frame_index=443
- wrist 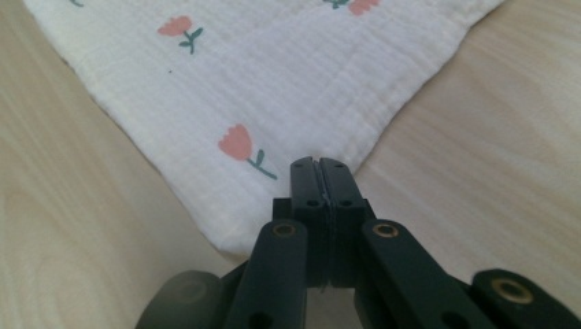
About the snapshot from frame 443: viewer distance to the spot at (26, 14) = 0.176 m
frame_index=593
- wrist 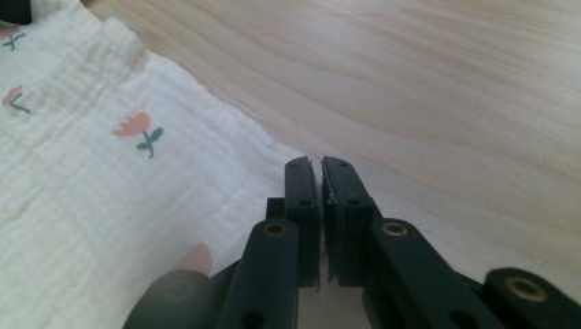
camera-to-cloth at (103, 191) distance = 0.130 m
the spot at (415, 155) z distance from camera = 0.112 m
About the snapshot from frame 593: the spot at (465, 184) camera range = 0.104 m
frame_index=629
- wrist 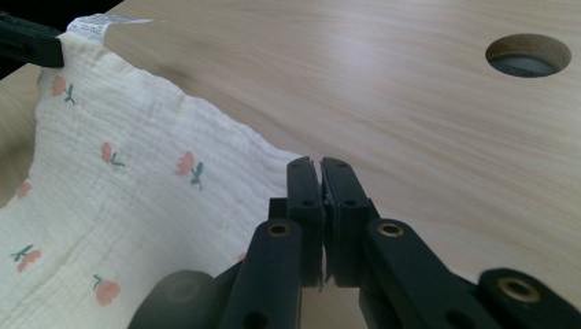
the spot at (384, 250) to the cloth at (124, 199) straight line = 0.189 m
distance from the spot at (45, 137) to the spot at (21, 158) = 0.094 m
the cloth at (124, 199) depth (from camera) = 0.199 m
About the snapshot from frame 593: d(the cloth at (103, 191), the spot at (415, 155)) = 0.131 m
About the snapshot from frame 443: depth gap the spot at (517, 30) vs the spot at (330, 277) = 0.060 m
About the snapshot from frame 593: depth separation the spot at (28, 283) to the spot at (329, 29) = 0.032 m
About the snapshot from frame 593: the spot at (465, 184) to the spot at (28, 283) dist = 0.170 m
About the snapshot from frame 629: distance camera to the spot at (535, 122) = 0.177 m
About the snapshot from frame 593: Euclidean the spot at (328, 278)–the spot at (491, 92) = 0.099 m
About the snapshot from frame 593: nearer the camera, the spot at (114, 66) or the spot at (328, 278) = the spot at (328, 278)
